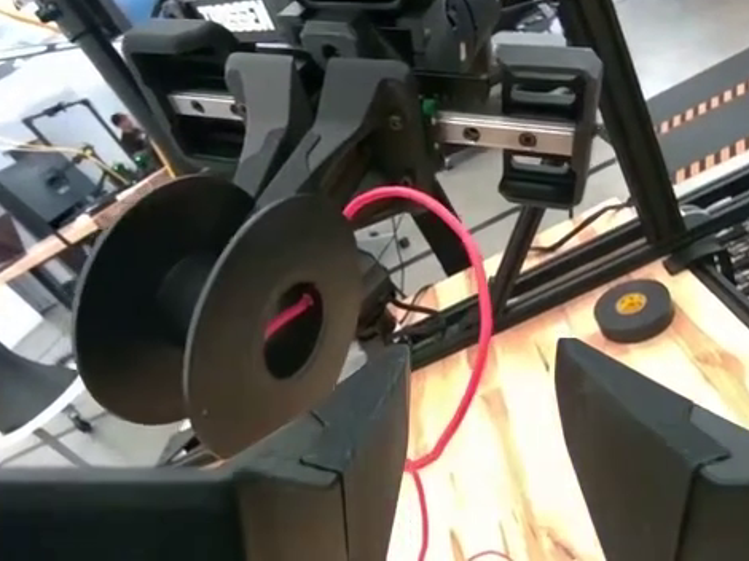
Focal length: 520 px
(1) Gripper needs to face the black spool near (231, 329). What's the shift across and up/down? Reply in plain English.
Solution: About 5.5 cm to the left and 0.8 cm up.
